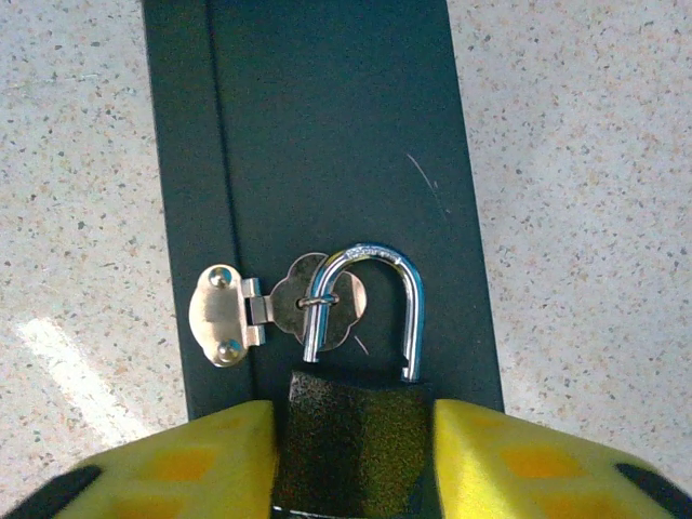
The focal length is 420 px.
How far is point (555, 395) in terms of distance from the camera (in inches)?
9.23

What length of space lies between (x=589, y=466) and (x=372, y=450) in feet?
0.136

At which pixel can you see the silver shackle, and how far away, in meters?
(414,303), 0.099 meters

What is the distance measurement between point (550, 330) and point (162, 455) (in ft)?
0.724

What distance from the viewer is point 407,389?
0.090m

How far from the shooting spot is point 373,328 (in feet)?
0.331

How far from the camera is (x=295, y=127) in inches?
4.04

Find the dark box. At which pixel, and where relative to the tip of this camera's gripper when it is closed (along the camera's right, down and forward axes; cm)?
(324, 130), offset (-0.7, -6.7, 1.1)

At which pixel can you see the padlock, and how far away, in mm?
(357,396), 89 mm

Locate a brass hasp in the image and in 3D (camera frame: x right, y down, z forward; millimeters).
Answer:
[234,316], at (-25, 12, 95)

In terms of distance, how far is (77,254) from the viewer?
0.707ft

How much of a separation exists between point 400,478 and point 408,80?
0.094 meters

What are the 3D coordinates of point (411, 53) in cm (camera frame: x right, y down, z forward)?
(1.6, -5.4, 10.8)

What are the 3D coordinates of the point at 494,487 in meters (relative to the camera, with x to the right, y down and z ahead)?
(0.020, 0.031, 0.057)

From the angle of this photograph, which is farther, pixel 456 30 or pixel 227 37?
pixel 456 30

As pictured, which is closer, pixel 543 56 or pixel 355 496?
pixel 355 496

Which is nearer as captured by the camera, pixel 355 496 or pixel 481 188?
pixel 355 496

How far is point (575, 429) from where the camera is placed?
0.234 meters

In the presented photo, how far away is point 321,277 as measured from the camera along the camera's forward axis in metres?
0.097

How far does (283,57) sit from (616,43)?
0.801 feet

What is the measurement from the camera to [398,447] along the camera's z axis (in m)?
0.089
